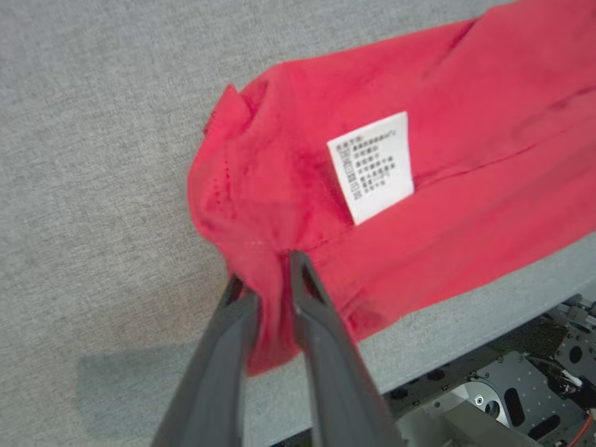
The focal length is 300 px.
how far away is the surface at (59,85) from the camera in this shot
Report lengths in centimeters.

about 12.5 cm

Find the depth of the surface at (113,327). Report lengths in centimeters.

about 12.9 cm

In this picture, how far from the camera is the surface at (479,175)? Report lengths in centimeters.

about 16.1 cm

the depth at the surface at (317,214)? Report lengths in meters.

about 0.144 m

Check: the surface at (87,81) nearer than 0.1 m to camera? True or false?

false

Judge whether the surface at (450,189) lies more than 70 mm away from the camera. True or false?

true

